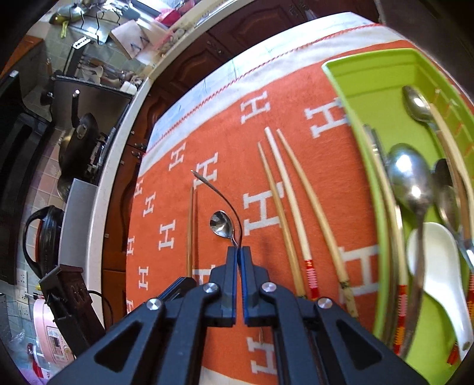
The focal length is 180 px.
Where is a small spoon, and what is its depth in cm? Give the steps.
Location: (221, 225)
Edge pixels: (219, 236), (232, 223)
Apparent size = sqrt((232 - 219)^2 + (236 - 223)^2) = 18 px
Physical size: about 2.0 cm
Distance from the camera = focal length * physical size / apparent size = 180 * 2.0 / 18 = 20.0 cm
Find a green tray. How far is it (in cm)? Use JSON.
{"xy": [367, 82], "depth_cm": 11.5}
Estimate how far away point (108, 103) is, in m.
0.621
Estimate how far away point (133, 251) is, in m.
0.349
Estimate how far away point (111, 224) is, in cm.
42.1
